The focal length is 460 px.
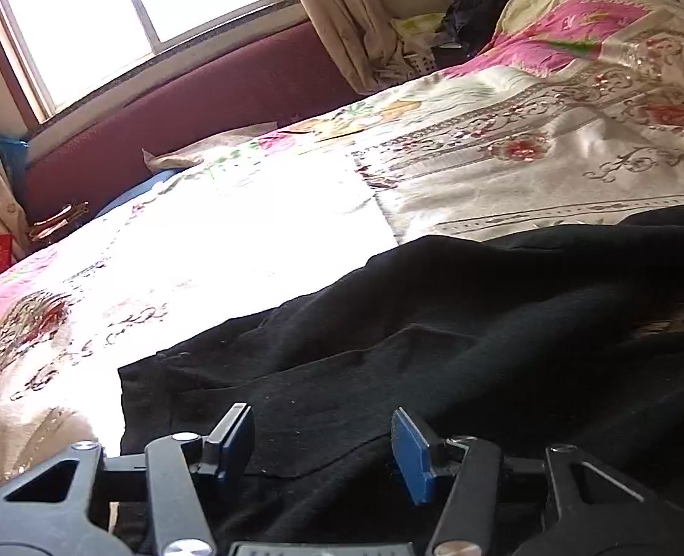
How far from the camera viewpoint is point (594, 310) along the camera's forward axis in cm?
24.8

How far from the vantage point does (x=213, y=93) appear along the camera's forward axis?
1849 millimetres

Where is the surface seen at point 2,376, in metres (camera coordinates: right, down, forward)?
(-0.422, 0.117, 0.451)

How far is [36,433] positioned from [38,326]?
30.9 cm

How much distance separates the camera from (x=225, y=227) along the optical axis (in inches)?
24.62

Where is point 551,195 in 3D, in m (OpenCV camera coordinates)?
(0.211, -0.085, 0.427)

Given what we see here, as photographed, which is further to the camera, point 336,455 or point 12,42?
point 12,42

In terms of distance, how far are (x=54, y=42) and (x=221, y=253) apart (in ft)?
7.010

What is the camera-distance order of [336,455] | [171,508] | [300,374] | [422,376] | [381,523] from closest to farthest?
[171,508], [381,523], [336,455], [422,376], [300,374]

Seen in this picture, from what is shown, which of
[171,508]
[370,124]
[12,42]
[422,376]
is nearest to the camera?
[171,508]

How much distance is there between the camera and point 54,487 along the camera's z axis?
0.237 feet

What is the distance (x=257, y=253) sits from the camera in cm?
51.1

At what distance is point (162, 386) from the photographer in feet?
0.978

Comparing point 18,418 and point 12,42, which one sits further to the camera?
point 12,42

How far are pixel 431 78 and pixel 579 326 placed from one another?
1009 millimetres

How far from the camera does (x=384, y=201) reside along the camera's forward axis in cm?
51.7

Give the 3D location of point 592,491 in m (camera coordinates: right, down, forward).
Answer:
(0.052, 0.042, 0.077)

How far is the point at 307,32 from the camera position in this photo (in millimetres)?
1845

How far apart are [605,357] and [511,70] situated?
744mm

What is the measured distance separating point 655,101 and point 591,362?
554 mm

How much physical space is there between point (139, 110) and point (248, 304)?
1.771 meters

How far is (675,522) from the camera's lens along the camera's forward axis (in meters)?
0.055

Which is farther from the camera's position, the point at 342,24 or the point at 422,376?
the point at 342,24
